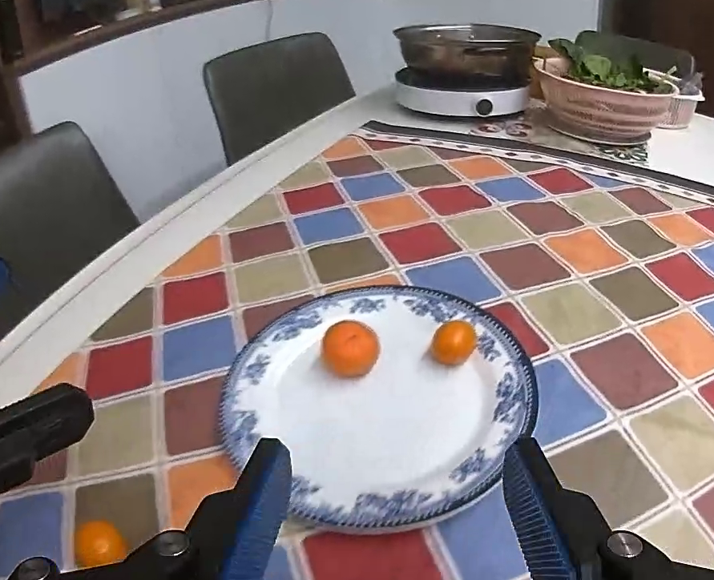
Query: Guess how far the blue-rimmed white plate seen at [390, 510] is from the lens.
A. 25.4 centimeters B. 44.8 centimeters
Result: A. 25.4 centimeters
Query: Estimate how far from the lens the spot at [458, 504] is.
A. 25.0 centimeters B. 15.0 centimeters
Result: A. 25.0 centimeters
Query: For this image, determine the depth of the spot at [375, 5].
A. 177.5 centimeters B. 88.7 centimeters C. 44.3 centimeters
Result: A. 177.5 centimeters
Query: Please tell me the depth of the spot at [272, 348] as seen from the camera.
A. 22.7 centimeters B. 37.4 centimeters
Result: B. 37.4 centimeters
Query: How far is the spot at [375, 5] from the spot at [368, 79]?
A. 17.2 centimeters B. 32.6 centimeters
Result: B. 32.6 centimeters
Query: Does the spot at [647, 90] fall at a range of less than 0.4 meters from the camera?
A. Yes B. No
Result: B. No
